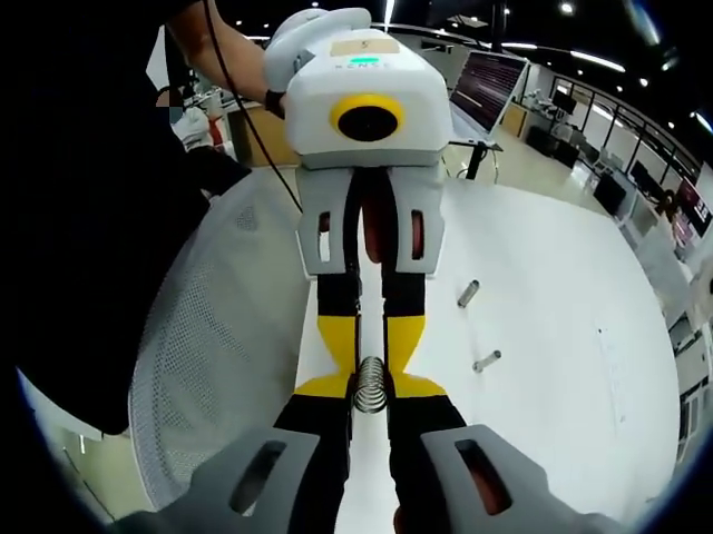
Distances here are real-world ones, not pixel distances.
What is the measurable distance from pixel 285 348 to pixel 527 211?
66.3cm

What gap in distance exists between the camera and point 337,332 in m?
0.121

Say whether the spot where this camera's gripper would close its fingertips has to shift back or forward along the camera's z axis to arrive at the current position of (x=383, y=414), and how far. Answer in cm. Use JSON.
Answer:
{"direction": "forward", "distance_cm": 12.0}

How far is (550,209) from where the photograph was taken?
55.0cm

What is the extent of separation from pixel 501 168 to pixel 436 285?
113.72 inches

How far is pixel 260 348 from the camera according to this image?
31.3cm

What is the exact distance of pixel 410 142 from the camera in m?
0.088

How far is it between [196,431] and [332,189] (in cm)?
28.1

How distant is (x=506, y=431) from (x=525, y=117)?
17.096 ft

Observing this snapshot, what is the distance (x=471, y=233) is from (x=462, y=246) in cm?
5.3

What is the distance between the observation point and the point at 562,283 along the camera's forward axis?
0.374 m

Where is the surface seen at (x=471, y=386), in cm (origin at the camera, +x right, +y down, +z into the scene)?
(14.0, 15.2, 26.5)

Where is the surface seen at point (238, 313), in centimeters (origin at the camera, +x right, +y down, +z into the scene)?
(-17.2, 5.6, 28.4)

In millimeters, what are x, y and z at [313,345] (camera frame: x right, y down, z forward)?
(-69, 98, 299)

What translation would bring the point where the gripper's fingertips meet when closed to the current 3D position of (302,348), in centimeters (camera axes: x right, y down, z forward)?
(-8.8, 4.0, 16.9)

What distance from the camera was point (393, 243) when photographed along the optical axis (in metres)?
0.125

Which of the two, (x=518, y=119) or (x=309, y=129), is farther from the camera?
(x=518, y=119)

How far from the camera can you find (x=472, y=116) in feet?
1.556

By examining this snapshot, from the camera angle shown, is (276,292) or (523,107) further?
(523,107)

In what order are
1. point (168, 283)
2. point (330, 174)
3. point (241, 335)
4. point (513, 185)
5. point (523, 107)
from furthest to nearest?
point (523, 107) → point (513, 185) → point (241, 335) → point (168, 283) → point (330, 174)

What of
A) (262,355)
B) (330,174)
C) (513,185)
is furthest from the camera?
(513,185)

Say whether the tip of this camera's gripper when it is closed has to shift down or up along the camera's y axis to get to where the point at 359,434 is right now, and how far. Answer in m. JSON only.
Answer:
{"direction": "down", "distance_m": 0.128}

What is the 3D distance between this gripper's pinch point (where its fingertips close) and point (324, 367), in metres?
0.176

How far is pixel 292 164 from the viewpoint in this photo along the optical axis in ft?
6.866

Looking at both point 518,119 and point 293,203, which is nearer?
point 293,203

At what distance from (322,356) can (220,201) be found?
23.8 centimetres

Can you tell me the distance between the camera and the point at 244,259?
0.951 ft
